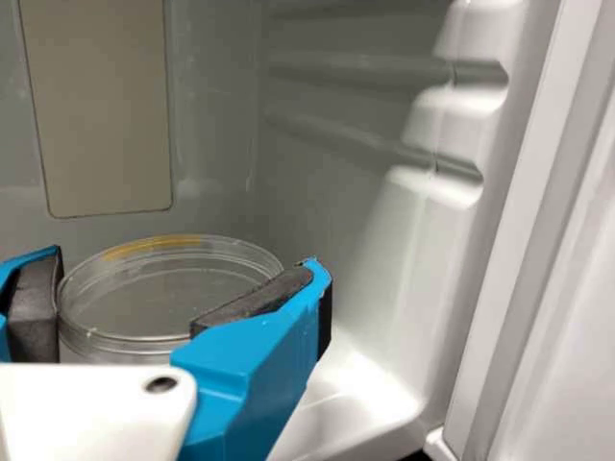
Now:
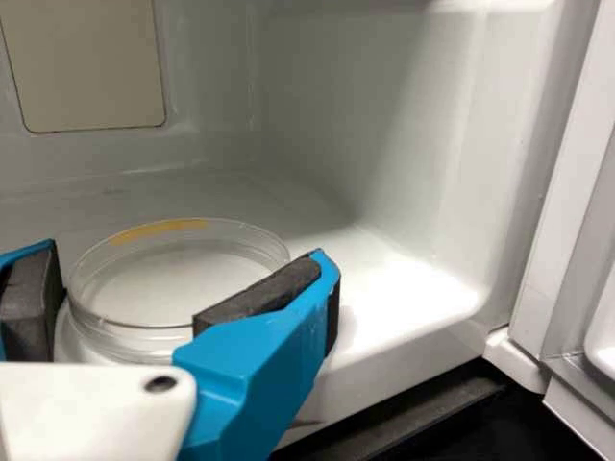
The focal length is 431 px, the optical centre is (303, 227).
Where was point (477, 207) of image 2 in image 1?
[420, 334]
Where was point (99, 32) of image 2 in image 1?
[124, 137]
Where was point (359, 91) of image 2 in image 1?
[338, 215]
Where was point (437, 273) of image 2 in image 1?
[389, 378]
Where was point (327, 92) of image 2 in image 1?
[312, 206]
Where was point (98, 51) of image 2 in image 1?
[122, 152]
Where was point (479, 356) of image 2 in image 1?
[420, 449]
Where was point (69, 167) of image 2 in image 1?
[84, 245]
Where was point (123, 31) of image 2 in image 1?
[145, 136]
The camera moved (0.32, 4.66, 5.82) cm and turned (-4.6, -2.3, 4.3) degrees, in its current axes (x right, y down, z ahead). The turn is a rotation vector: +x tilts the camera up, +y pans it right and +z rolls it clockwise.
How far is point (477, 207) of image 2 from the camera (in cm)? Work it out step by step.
In image 1: (420, 334)
Lens distortion: small
Without the rotation = (420, 334) rotated by (4.6, 2.3, -4.3) degrees = (443, 289)
Disparity in y = 289 − 207 = 82 px
Pixels from centre = 289 − 227 = 62 px
Depth = (focal length × move down − pixels from centre × move ahead) / disparity = (431 × 4.66 − 62 × 5.82) / 82 = (2008.46 − 360.84) / 82 = 1647.62 / 82 = 20.1 cm
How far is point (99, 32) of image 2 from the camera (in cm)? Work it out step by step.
In image 1: (124, 137)
Lens distortion: small
Without the rotation = (124, 137) rotated by (4.6, 2.3, -4.3) degrees = (133, 115)
Disparity in y = 115 − 32 = 83 px
Pixels from centre = 115 − 227 = -112 px
Depth = (focal length × move down − pixels from centre × move ahead) / disparity = (431 × 4.66 − (-112) × 5.82) / 83 = (2008.46 − (-651.84)) / 83 = 2660.3 / 83 = 32.1 cm
